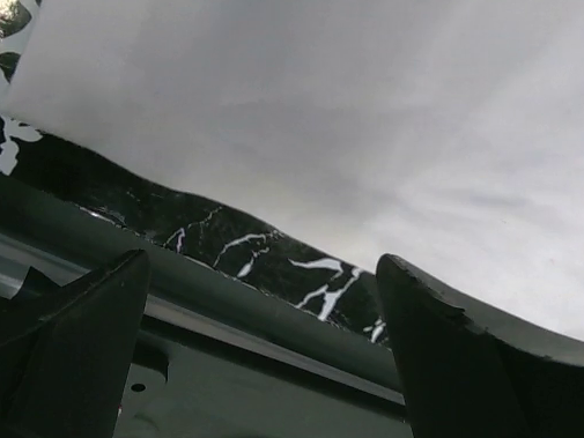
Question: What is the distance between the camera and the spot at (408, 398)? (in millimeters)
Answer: The camera is 124 mm from the spot at (408, 398).

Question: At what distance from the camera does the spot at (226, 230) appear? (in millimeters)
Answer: Approximately 165 mm.

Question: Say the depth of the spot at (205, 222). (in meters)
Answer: 0.161 m, roughly.

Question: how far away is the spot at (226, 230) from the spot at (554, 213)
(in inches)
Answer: Roughly 5.4 in in a straight line.

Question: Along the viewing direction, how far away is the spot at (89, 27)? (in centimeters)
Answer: Approximately 11.5 cm.

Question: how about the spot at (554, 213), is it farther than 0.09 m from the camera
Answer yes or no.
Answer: yes

